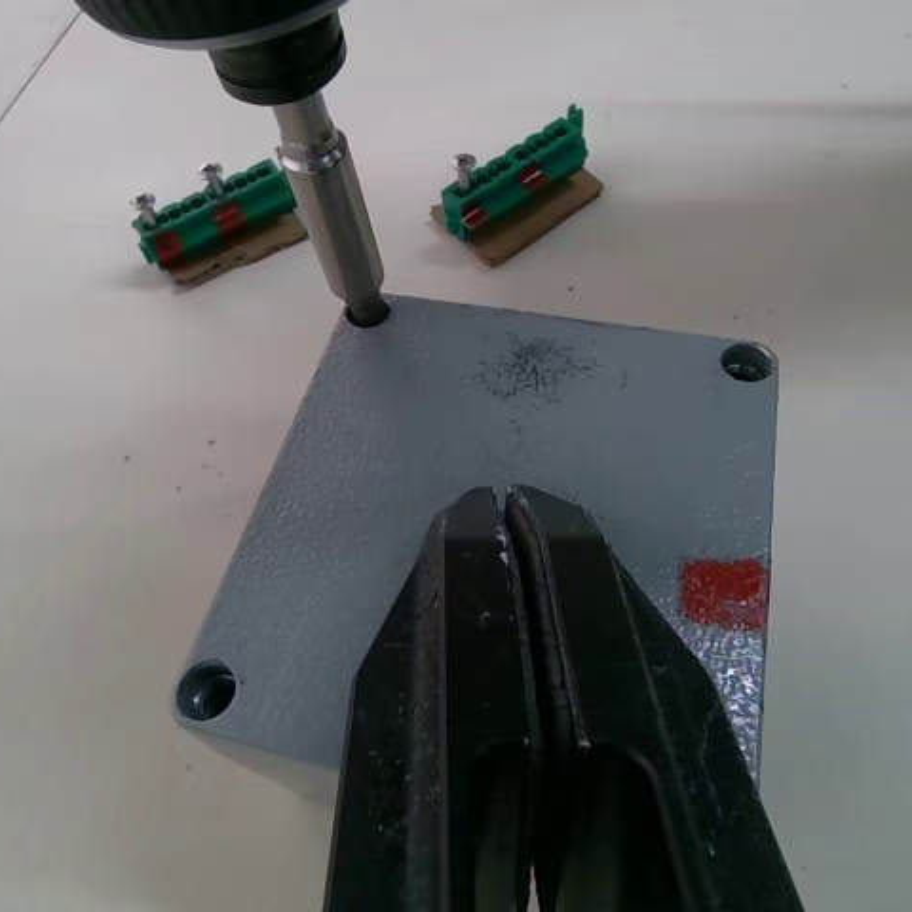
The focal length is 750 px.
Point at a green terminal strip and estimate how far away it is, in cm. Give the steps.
Location: (550, 156)
Edges: (445, 222), (582, 133)
Span in pixels = √((582 - 445)² + (222 - 133)²) = 163 px
True span ≈ 4.6 cm
Depth = focal length × true span / span in pixels = 750 × 4.6 / 163 = 21.2 cm
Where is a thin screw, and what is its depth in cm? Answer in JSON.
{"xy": [464, 162], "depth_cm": 19.9}
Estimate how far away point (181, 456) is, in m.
0.190
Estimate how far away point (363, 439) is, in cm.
11.6
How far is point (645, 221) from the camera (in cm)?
21.8
